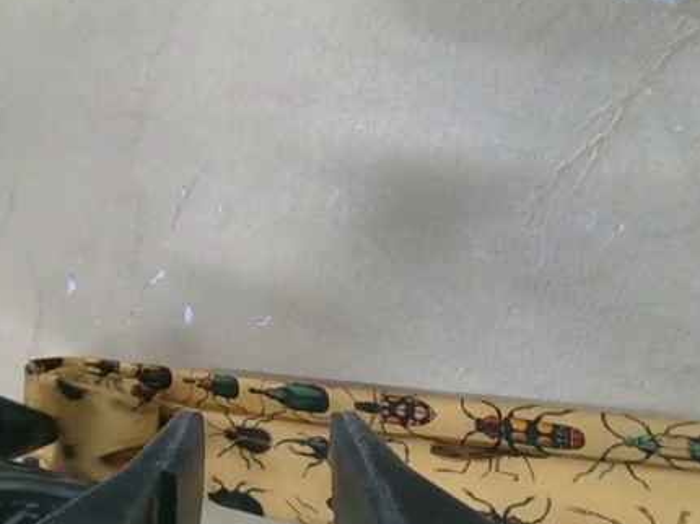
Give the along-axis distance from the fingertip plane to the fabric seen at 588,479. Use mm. 9 mm
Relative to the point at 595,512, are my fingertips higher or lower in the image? higher
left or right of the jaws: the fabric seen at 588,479 right
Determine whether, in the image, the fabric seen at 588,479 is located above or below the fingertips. below
